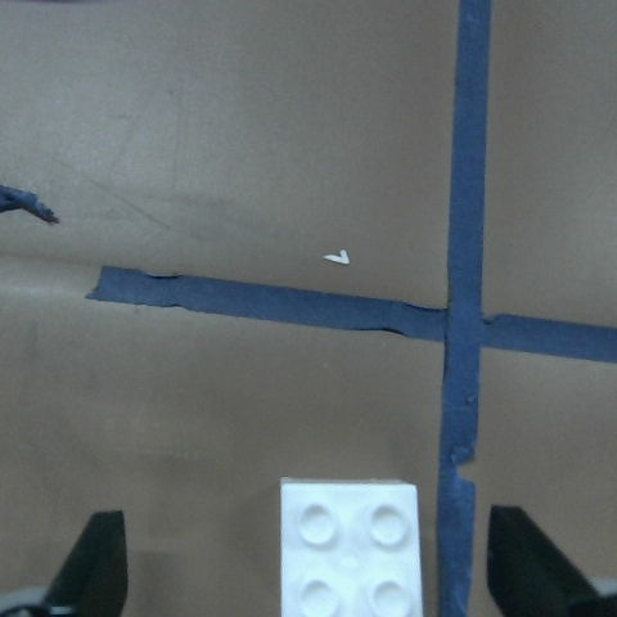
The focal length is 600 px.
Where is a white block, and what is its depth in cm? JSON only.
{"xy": [350, 532], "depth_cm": 13.6}
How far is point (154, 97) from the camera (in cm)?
18.4
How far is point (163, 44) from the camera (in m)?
0.188
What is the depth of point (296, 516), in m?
0.137
